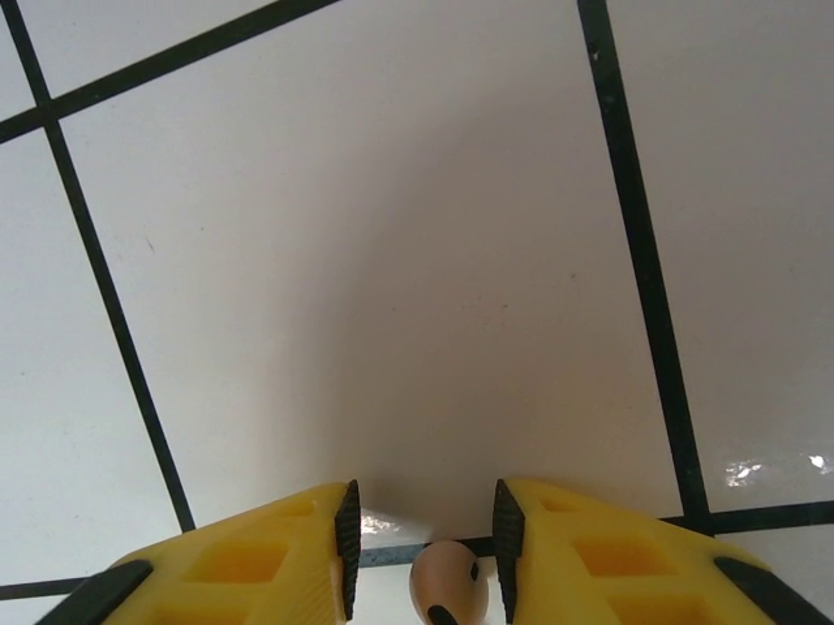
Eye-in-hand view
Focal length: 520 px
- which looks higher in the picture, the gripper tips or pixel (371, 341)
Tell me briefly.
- Pixel (371, 341) is higher in the picture.
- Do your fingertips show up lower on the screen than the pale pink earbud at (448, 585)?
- No.
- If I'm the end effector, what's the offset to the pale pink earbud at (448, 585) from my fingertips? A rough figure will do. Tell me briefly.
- I'd say 0 cm to the right, 1 cm down and 1 cm back.
